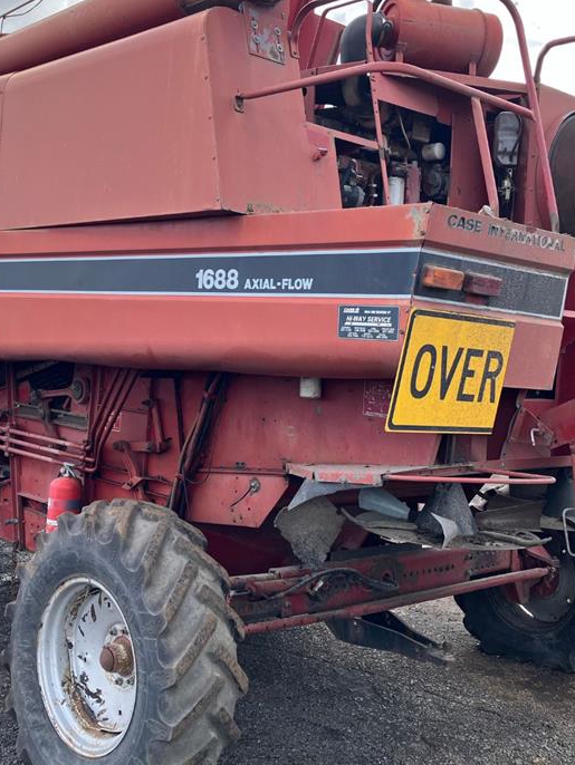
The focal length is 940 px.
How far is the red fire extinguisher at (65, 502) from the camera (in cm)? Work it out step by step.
Edges: (63, 465), (55, 529)
True span ≈ 30.0 cm
Apparent span = √((63 − 55)² + (529 − 465)²) = 64 px
Depth = focal length × true span ÷ apparent span = 940 × 30.0 ÷ 64 = 440.6 cm
